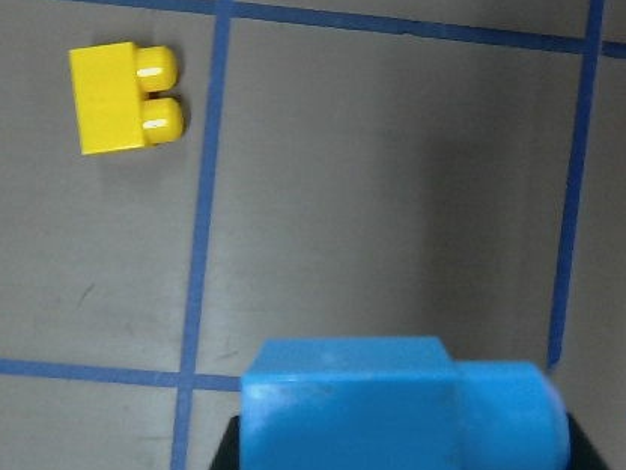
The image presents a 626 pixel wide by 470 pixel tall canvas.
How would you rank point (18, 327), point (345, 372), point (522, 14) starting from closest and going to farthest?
point (345, 372), point (522, 14), point (18, 327)

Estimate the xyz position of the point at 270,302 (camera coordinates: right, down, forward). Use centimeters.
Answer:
(-2.8, 4.4, 46.4)

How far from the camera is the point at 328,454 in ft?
0.39

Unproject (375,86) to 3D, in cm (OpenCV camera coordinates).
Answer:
(4.1, -9.6, 44.8)

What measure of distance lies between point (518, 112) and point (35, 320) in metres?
0.34

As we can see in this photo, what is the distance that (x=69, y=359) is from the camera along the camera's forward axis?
0.47m

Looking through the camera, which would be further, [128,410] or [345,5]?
[128,410]

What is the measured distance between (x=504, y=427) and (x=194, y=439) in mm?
380

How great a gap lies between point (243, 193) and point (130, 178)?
0.07 m

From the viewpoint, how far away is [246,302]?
46.5 centimetres

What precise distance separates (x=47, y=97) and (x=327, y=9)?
188 mm

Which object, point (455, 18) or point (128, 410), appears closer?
point (455, 18)

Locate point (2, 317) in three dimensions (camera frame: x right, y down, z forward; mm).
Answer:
(-201, 53, 468)

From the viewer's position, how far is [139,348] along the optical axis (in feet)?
1.54

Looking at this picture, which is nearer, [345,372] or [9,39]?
[345,372]

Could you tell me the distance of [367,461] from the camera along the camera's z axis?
0.386 feet

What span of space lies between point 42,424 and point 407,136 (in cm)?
30.3

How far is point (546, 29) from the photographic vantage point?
1.448 ft

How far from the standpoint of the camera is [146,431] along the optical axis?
47.5 centimetres

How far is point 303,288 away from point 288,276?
0.042 ft

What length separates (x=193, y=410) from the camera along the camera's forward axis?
18.61 inches

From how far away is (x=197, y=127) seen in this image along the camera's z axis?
45.3cm

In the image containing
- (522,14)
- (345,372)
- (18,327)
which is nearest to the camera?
(345,372)
